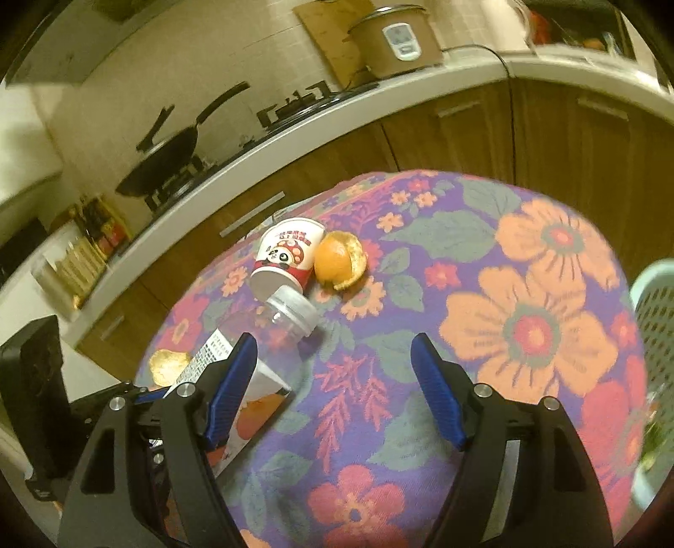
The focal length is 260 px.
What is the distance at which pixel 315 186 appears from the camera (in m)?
0.47

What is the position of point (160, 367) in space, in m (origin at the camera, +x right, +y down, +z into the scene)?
(-0.216, 0.115, 0.249)

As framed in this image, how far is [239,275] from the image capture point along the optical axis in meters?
0.35

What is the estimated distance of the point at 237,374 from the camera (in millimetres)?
89

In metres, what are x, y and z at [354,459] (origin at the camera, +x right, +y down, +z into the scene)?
(0.011, 0.111, 0.127)

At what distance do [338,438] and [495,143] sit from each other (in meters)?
0.71

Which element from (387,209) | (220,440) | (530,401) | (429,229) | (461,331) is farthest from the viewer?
(387,209)

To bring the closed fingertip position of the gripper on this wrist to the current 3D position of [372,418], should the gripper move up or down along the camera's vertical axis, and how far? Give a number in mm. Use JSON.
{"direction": "down", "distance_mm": 53}

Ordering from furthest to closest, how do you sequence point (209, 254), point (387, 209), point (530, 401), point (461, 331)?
point (209, 254)
point (387, 209)
point (461, 331)
point (530, 401)

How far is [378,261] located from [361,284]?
0.03 meters

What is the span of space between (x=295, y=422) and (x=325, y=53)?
1071mm

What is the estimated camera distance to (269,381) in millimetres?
159

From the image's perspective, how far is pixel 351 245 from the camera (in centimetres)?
23.3

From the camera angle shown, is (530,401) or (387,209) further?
(387,209)

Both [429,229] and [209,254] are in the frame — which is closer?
[429,229]

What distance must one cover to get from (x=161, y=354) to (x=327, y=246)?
0.25m

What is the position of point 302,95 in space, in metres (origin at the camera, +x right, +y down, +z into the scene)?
(-0.098, -0.510, 0.612)

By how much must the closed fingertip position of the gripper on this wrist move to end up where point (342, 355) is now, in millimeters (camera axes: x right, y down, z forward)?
(3, 24, 56)

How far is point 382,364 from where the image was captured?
0.17 metres

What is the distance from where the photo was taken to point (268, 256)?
0.23 meters

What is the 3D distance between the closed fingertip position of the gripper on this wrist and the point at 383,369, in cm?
5.3

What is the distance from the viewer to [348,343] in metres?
0.19

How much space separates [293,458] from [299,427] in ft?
0.08

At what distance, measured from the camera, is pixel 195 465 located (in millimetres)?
43

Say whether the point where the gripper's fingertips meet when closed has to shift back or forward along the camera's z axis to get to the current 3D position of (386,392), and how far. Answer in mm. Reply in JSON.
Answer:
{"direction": "forward", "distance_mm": 22}

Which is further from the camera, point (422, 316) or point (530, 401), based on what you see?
point (422, 316)

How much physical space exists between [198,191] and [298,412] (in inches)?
15.85
